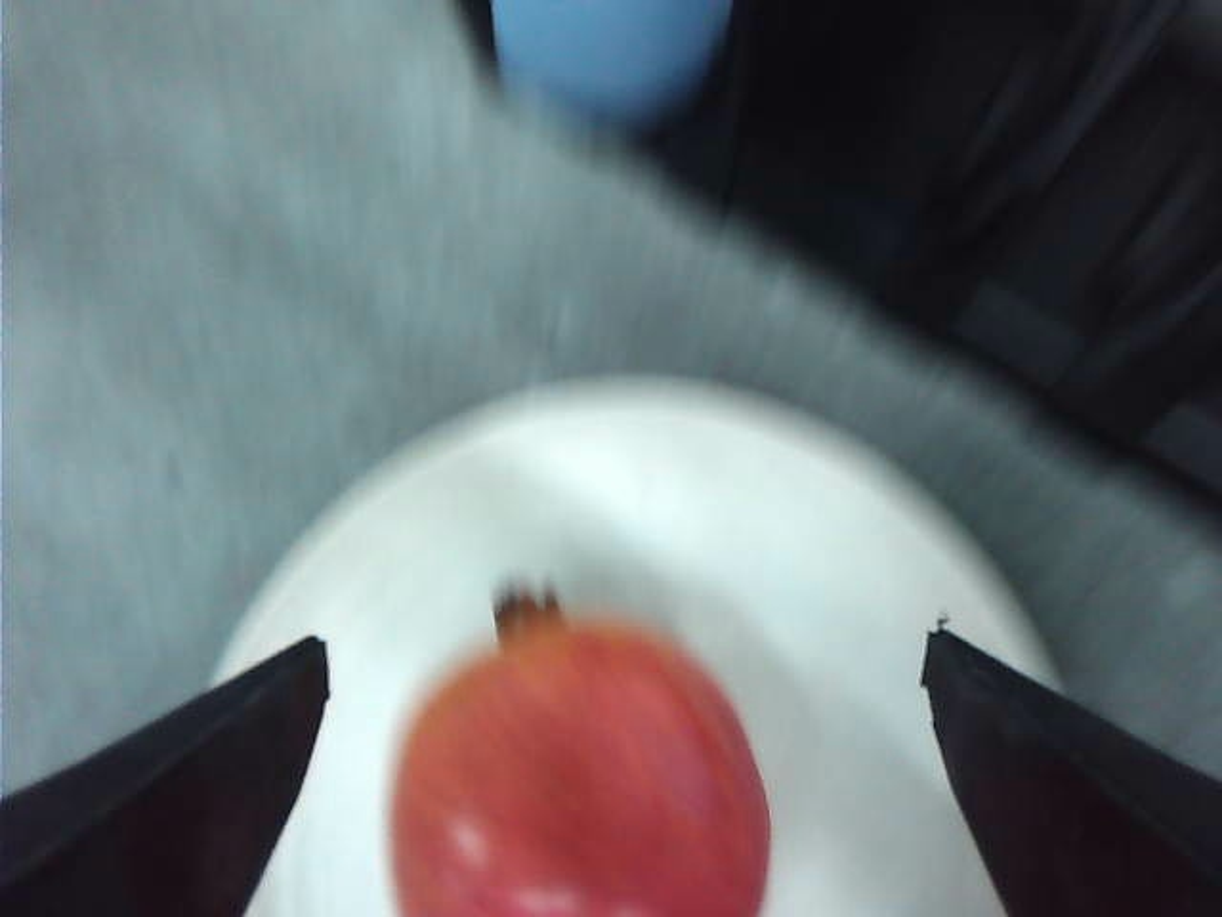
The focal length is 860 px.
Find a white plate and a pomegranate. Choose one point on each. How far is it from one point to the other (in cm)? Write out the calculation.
White plate: pixel (697, 507), depth: about 22.6 cm
Pomegranate: pixel (579, 778), depth: about 16.7 cm
Difference across the image: about 5.6 cm
Depth difference = 22.6 - 16.7 = 5.9 cm
Total distance = sqrt(difference across the image^2 + depth difference^2) = sqrt(5.6^2 + 5.9^2) = 8.1 cm
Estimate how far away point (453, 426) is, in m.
0.25
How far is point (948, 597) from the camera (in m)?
0.20
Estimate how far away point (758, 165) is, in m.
0.24
